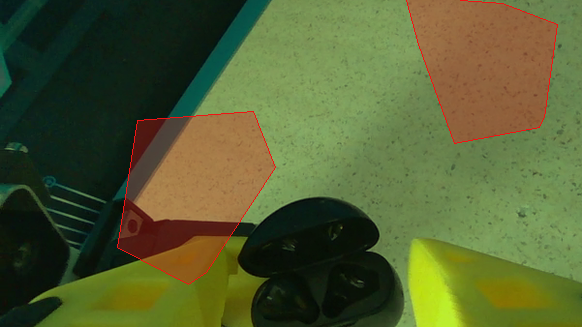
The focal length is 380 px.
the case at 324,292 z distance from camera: 116 millimetres.
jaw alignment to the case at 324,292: 3 millimetres right; 28 millimetres down.
